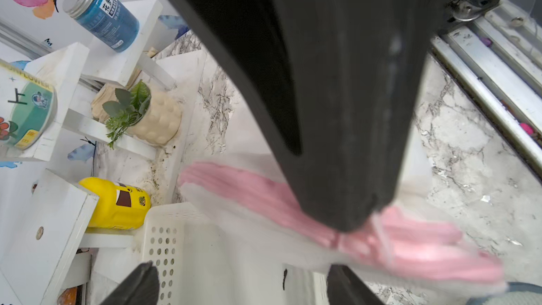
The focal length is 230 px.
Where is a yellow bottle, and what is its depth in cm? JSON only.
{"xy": [124, 203], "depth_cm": 39.4}
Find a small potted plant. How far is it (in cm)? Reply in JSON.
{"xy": [145, 114], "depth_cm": 41.7}
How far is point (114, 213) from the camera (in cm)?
38.0
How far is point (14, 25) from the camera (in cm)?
55.2
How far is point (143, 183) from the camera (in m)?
0.48
